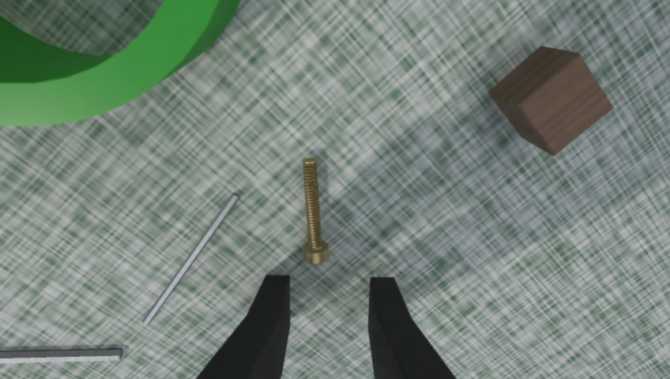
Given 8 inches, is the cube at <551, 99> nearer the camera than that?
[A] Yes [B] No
A
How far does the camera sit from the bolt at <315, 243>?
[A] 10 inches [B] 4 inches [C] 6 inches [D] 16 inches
C
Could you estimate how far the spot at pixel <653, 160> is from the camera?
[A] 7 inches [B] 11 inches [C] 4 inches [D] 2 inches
A
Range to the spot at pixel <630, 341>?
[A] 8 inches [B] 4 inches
A
